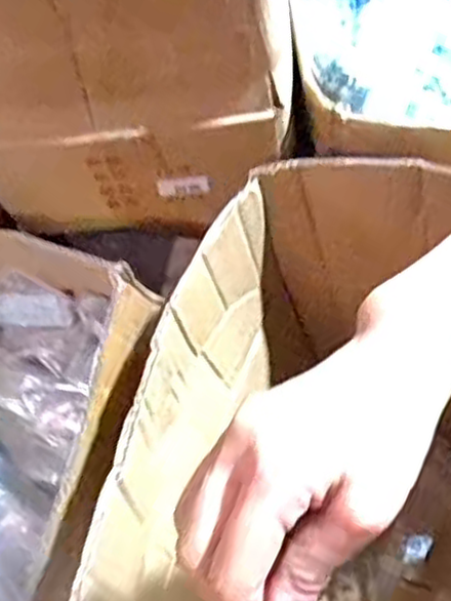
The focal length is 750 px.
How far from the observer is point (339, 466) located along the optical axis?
1.005 feet

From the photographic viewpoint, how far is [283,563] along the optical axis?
12.58 inches

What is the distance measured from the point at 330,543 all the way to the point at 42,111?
0.351m

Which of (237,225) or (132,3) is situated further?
(237,225)

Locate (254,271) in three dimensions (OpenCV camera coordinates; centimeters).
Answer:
(2.4, -2.4, 59.9)

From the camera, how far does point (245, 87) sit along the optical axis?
0.507 meters

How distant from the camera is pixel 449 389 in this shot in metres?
0.329

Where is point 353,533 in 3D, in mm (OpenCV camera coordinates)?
(50, 89, 304)

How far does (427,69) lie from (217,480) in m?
0.395

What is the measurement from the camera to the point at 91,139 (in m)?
0.531

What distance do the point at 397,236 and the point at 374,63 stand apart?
0.477ft

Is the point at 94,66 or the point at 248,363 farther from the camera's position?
the point at 248,363

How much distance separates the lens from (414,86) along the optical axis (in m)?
0.559

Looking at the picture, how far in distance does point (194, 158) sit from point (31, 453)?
33.5 centimetres

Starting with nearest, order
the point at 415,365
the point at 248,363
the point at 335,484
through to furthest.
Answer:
the point at 335,484 < the point at 415,365 < the point at 248,363

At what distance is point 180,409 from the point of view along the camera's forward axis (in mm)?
549

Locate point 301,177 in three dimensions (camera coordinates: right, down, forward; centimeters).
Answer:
(5.9, -9.5, 57.1)

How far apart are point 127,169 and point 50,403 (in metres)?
0.266

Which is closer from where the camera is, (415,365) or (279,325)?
(415,365)

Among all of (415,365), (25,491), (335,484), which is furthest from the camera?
(25,491)

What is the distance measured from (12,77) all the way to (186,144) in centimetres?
12.7

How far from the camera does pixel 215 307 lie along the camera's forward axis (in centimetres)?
56.2

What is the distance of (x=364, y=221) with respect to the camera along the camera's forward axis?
60.3 cm
